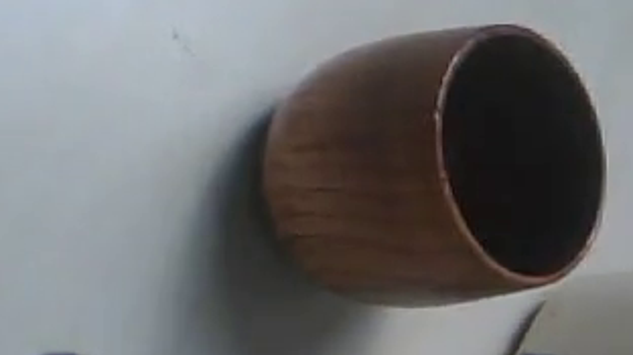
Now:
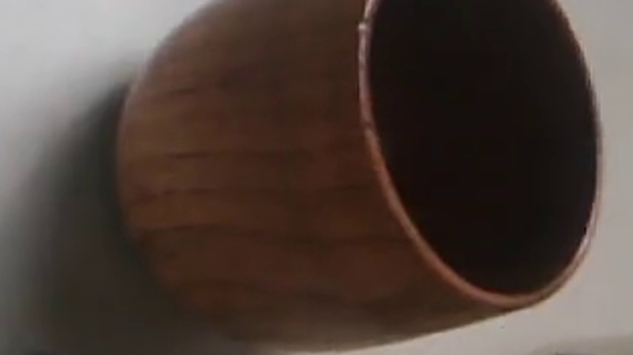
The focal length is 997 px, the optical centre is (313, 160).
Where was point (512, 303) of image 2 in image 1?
[542, 281]
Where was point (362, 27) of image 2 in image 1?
[436, 116]
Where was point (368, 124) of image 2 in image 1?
[444, 179]
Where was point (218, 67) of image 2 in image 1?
[337, 131]
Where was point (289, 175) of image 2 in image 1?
[390, 209]
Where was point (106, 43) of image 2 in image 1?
[247, 90]
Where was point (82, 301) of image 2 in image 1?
[245, 277]
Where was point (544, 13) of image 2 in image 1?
[564, 67]
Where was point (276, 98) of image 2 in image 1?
[379, 158]
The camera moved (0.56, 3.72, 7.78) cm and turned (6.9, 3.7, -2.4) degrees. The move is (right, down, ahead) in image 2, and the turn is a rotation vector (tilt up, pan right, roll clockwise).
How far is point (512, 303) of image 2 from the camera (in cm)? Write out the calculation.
Same point in image 1: (542, 281)
Lens distortion: small
Corrected for the turn = (542, 281) rotated by (-6.9, -3.7, 2.4) degrees = (472, 411)
Disparity in y = 411 − 303 = 108 px
Pixels from centre = 411 − 160 = 251 px
Depth = (focal length × move down − pixels from centre × move ahead) / disparity = (997 × 3.72 − 251 × 7.78) / 108 = (3708.84 − 1952.78) / 108 = 1756.06 / 108 = 16.3 cm
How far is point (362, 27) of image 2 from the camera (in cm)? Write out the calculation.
Same point in image 1: (436, 116)
Lens distortion: small
Corrected for the turn = (436, 116) rotated by (-6.9, -3.7, 2.4) degrees = (370, 240)
Disparity in y = 240 − 27 = 213 px
Pixels from centre = 240 − 160 = 80 px
Depth = (focal length × move down − pixels from centre × move ahead) / disparity = (997 × 3.72 − 80 × 7.78) / 213 = (3708.84 − 622.4) / 213 = 3086.44 / 213 = 14.5 cm
